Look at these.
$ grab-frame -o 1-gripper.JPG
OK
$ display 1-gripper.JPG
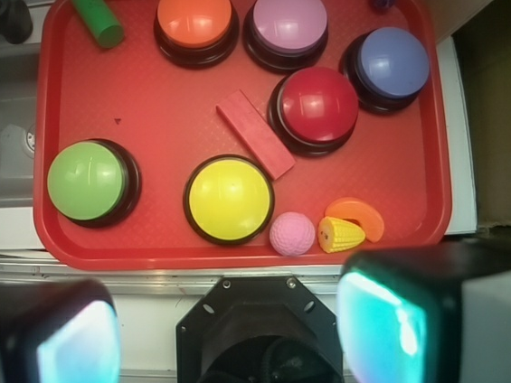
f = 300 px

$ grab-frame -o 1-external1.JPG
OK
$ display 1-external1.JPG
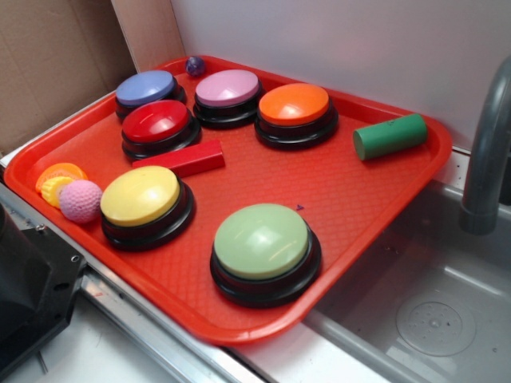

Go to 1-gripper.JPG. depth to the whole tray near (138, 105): 28.7 centimeters
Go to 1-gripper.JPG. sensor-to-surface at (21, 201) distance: 27.8 centimeters
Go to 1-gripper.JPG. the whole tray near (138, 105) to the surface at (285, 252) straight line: 20.2 centimeters
